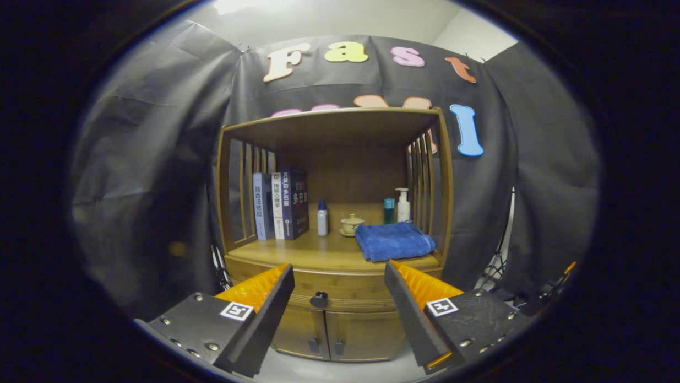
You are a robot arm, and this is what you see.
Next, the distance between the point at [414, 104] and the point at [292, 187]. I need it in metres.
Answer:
0.668m
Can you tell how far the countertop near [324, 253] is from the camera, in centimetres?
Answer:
44.2cm
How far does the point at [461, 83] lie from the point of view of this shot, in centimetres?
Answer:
64.4cm
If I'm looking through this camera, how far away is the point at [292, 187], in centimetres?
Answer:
56.8cm
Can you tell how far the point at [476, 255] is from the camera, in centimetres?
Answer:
65.5cm
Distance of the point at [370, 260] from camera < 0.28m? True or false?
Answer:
false
